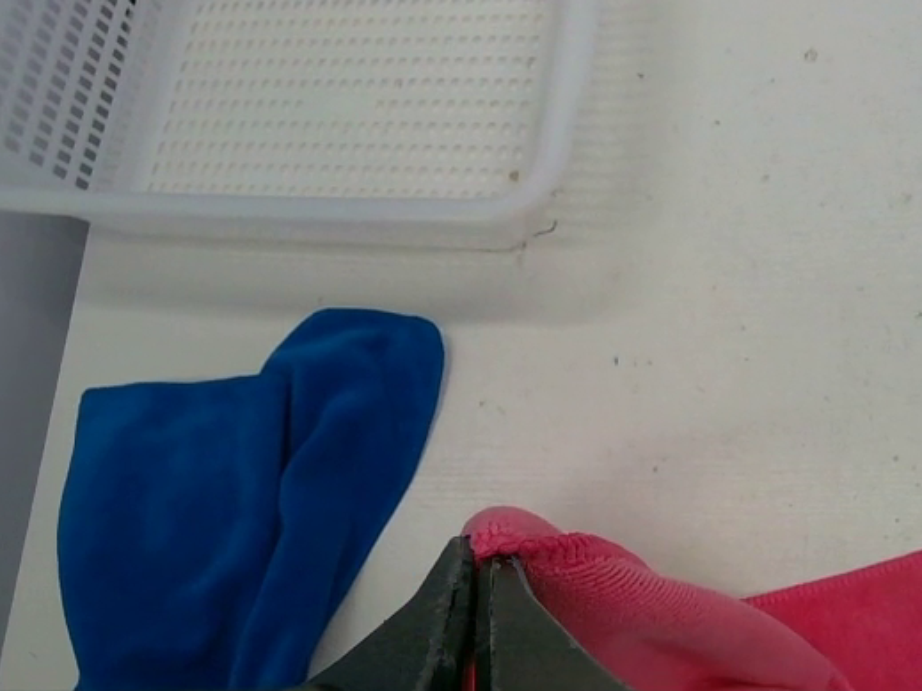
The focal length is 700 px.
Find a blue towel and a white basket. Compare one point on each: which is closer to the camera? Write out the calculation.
Blue towel: pixel (230, 505), depth ≈ 35.4 cm
White basket: pixel (411, 123), depth ≈ 43.4 cm
Comparison: 35.4 < 43.4
Closer to the camera: blue towel
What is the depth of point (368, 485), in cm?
37.6
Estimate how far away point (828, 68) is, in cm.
39.5
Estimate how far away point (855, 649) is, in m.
0.326
